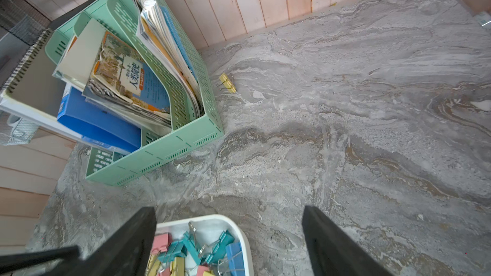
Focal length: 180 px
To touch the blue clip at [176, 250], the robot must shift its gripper ninety-eight millimetres left, two hundred sixty-seven millimetres down and one hundred twenty-six millimetres forward.
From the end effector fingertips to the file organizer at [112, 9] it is four hundred seventeen millimetres.
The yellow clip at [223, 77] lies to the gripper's left.
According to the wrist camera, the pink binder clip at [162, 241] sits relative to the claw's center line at two hundred sixty-seven millimetres down.
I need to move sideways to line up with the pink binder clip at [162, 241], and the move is one hundred twenty-nine millimetres left.
